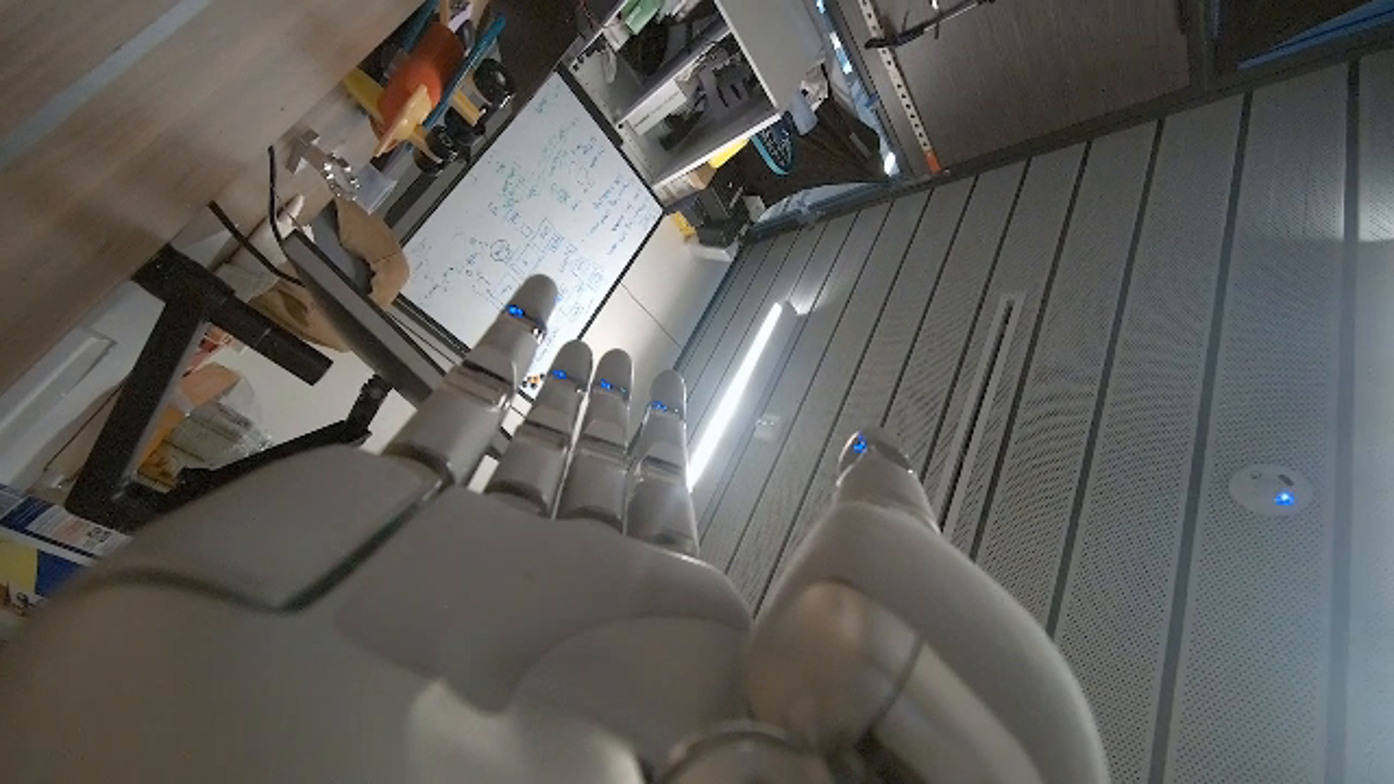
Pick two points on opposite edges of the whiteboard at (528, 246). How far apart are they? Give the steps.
Actual size ≈ 107.7 cm
Edges: (453, 334), (614, 148)
Size in the image = √((614 − 453)² + (334 − 148)²) = 246 px
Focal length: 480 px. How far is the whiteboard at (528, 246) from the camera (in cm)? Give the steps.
Depth = focal length × actual size ÷ size in the image = 480 × 107.7 ÷ 246 = 210.1 cm
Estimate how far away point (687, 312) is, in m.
2.89
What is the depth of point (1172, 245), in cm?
144.2
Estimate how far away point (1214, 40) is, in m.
1.55
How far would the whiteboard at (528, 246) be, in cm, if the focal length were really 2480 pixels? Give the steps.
Depth = focal length × actual size ÷ size in the image = 2480 × 107.7 ÷ 246 = 1085.8 cm
